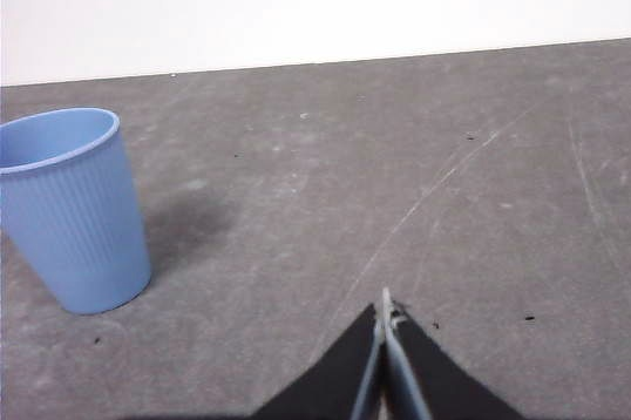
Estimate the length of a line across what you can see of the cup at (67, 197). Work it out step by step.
True size: about 12.5 cm
Edges: (50, 111), (90, 313)
Apparent size = sqrt((90 - 50)^2 + (313 - 111)^2) = 206 px
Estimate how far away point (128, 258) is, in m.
0.320
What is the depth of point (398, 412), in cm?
10.4
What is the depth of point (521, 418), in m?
0.078
